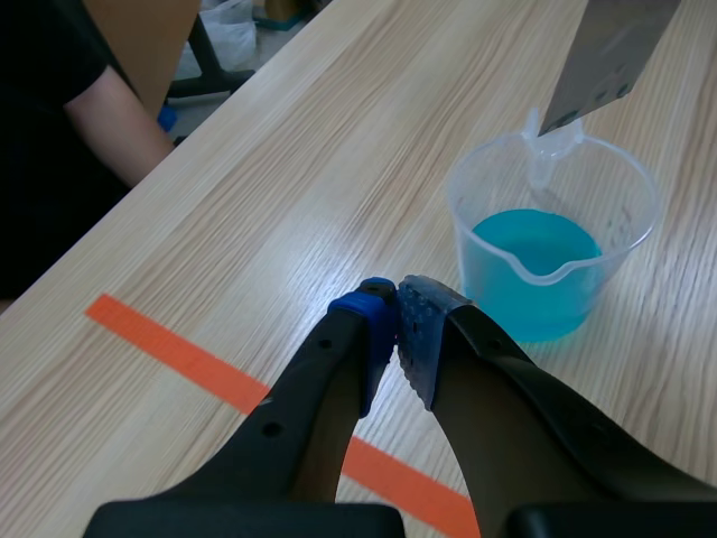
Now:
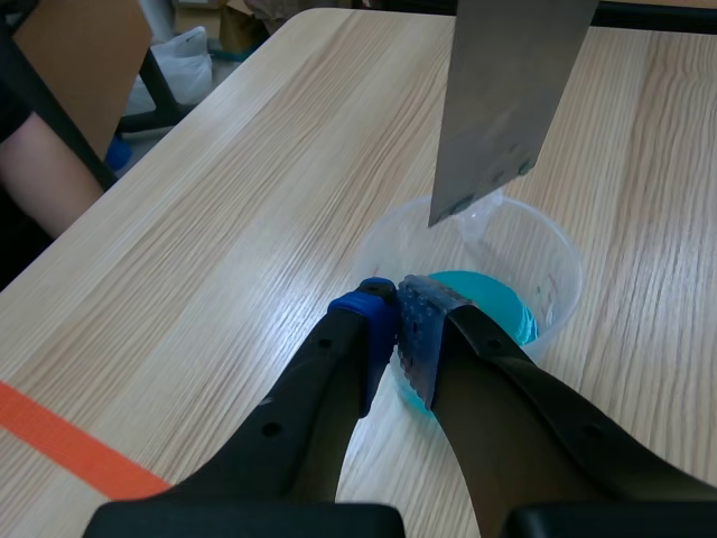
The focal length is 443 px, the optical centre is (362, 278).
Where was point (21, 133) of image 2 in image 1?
[98, 86]
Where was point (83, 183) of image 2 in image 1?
[154, 134]
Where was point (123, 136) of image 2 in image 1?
[169, 101]
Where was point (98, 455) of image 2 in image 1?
[197, 358]
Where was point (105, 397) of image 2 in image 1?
[200, 311]
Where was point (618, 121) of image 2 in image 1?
[686, 83]
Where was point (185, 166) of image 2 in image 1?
[260, 115]
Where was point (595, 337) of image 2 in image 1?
[653, 278]
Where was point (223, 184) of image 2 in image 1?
[297, 132]
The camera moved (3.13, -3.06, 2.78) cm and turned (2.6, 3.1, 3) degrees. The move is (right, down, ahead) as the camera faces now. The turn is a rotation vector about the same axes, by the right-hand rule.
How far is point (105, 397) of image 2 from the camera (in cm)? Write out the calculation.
In image 1: (200, 311)
Lens distortion: small
With the camera's turn undone = (200, 311) rotated by (-2.6, -3.1, -3) degrees = (174, 342)
Parallax in x = 174 − 105 = 69 px
Pixels from centre = 174 − 362 = -188 px
Depth = (focal length × move right − pixels from centre × move ahead) / parallax = (443 × 3.13 − (-188) × 2.78) / 69 = (1386.59 − (-522.64)) / 69 = 1909.23 / 69 = 27.7 cm
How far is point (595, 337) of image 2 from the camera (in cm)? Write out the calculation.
In image 1: (653, 278)
Lens distortion: small
With the camera's turn undone = (653, 278) rotated by (-2.6, -3.1, -3) degrees = (620, 284)
Parallax in y = 284 − 337 = -53 px
Pixels from centre = 284 − 278 = 6 px
Depth = (focal length × move down − pixels from centre × move ahead) / parallax = (443 × (-3.06) − 6 × 2.78) / (-53) = (-1355.58 − 16.68) / (-53) = -1372.26 / (-53) = 25.9 cm
